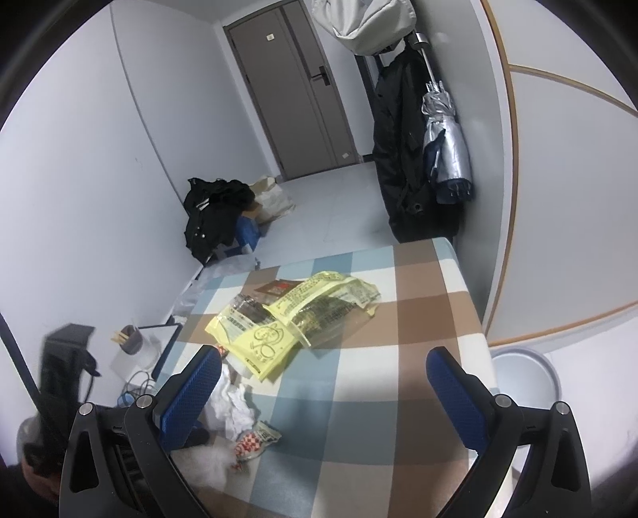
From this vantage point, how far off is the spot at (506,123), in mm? 188mm or so.
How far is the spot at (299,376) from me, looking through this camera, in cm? Somewhere near 24.7cm.
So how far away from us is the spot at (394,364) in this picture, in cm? Maybe 22.3cm.
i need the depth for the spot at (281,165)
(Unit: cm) 239.6cm from the camera.
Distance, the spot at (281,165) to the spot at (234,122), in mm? Somewhere around 748mm.
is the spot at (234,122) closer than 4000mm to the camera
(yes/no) Yes
